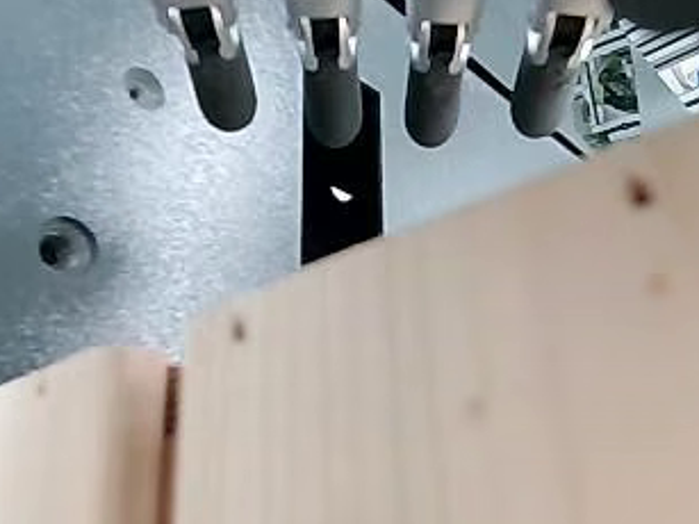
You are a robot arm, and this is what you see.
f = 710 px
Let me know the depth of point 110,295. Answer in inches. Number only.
6.2

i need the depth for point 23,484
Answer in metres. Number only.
0.084

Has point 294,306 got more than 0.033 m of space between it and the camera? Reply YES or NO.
YES

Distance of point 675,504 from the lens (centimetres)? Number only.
3.6

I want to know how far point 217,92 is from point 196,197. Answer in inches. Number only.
2.3

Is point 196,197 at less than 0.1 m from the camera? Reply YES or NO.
NO

